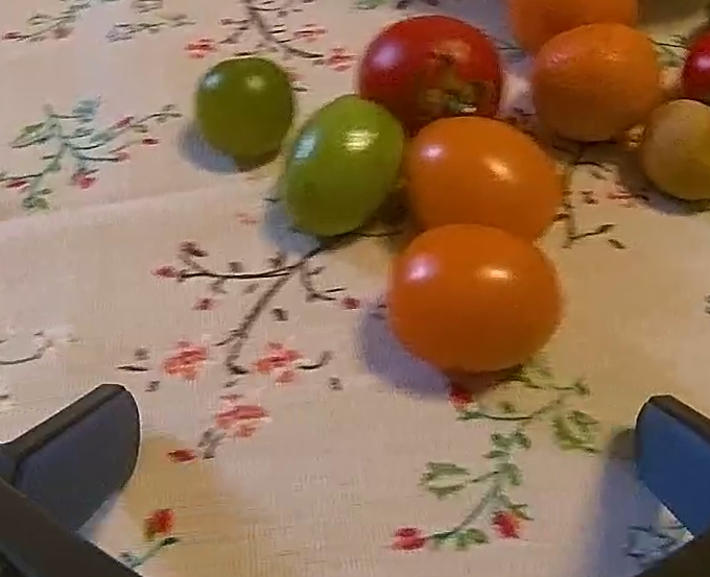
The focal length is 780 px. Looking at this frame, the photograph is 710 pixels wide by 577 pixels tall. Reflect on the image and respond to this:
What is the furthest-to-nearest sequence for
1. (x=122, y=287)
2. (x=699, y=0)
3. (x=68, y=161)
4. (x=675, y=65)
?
(x=699, y=0) > (x=675, y=65) > (x=68, y=161) > (x=122, y=287)

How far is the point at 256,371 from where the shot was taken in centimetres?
16.6

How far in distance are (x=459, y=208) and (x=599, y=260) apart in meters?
0.041

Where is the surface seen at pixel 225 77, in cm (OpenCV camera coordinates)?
(-3.4, -5.5, 19.7)

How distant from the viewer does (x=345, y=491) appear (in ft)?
0.484

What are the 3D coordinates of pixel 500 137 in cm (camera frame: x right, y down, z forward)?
(3.3, -3.4, 17.4)

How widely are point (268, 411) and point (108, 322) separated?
45 mm

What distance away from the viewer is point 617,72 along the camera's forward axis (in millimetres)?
190

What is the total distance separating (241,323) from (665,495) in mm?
97

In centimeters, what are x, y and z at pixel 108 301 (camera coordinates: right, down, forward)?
(-5.8, 0.4, 17.8)

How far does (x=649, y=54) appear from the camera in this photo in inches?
7.59

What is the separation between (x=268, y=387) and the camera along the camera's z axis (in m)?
0.163

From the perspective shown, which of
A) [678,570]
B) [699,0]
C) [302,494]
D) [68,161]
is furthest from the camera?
[699,0]

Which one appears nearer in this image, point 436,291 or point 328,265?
point 436,291

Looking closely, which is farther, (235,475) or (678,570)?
(235,475)

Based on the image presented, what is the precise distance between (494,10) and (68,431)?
0.671 ft

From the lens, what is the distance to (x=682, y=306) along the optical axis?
0.174 metres

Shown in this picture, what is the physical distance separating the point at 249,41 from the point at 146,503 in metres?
0.158

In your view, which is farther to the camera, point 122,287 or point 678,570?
point 122,287

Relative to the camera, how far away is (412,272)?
0.153m

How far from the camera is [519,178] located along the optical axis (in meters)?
0.171

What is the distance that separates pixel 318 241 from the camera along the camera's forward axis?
0.623 feet

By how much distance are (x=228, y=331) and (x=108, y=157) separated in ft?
0.234
